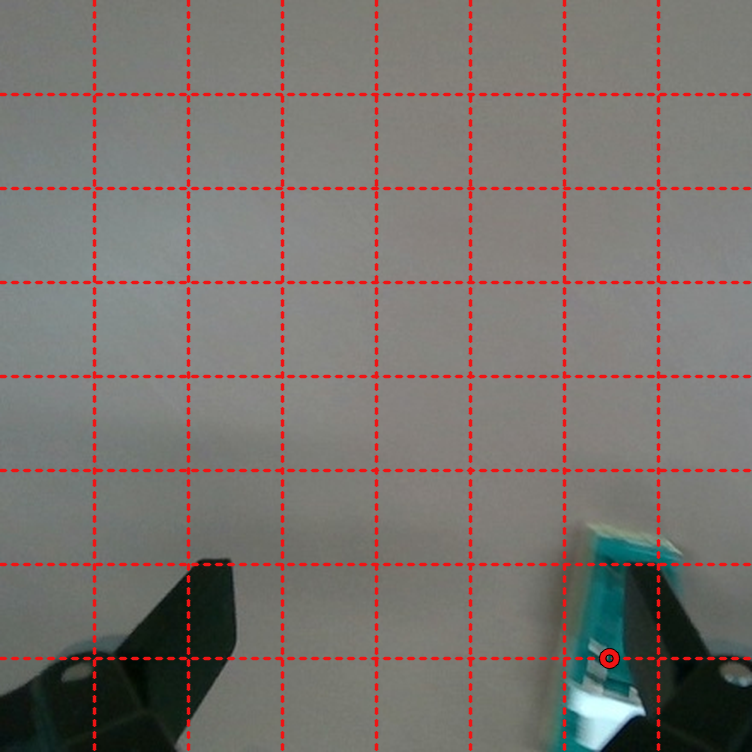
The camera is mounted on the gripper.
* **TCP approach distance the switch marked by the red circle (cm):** 15.4
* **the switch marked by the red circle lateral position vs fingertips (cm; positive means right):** 7.9
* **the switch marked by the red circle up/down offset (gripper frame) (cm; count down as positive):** 10.5
